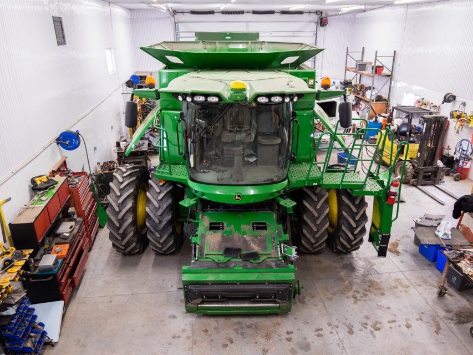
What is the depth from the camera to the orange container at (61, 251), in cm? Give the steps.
Edges: (51, 250), (68, 250)
True size parallel to the image plane: about 25.9 cm
Size in the image = 68 - 51 = 17 px
Focal length: about 350 px
Depth = focal length * true size / size in the image = 350 * 25.9 / 17 = 533.2 cm
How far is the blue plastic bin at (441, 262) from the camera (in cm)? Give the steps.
Edges: (443, 251), (439, 271)
True size parallel to the image plane: about 35.6 cm
Size in the image = sqrt((443 - 439)^2 + (271 - 251)^2) = 20 px
Depth = focal length * true size / size in the image = 350 * 35.6 / 20 = 623.0 cm
